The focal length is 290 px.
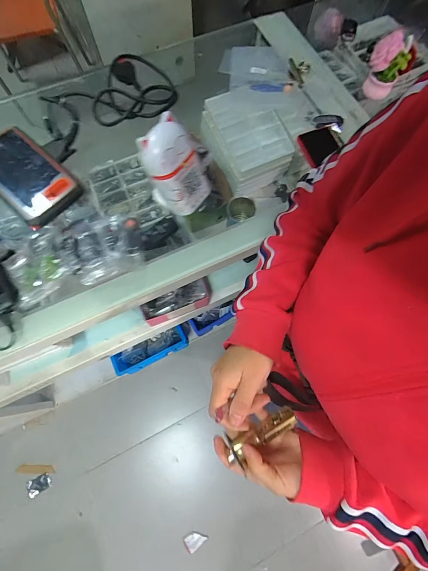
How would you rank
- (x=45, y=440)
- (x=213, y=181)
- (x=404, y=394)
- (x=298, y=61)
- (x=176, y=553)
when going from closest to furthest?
(x=404, y=394) → (x=298, y=61) → (x=213, y=181) → (x=176, y=553) → (x=45, y=440)

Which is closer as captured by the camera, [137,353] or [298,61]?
[298,61]

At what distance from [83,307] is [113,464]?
3.236ft

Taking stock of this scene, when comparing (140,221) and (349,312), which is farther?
(140,221)

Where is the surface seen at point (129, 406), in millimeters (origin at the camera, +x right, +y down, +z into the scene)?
(-369, 530, 1250)

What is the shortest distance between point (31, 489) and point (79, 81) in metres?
1.39

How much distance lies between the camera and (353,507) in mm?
281

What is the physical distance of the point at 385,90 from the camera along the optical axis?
614 millimetres

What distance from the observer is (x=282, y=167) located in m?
0.84

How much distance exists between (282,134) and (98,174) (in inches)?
21.04

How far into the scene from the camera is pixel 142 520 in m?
1.11

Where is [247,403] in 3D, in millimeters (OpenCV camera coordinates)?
(35, 124, 300)

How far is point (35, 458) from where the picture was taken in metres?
1.15

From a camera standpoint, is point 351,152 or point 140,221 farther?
point 140,221

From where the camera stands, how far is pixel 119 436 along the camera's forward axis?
1.21 m

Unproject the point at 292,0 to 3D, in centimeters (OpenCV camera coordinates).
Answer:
(53.7, -194.1, 195.7)

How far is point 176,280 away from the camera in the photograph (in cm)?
52.7

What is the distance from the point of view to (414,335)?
0.20 m

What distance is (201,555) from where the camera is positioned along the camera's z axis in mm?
1056

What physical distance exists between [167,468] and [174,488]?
2.93 inches

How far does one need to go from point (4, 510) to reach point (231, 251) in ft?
4.47

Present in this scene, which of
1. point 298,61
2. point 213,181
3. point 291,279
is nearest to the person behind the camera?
point 291,279

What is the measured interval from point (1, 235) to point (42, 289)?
0.42m
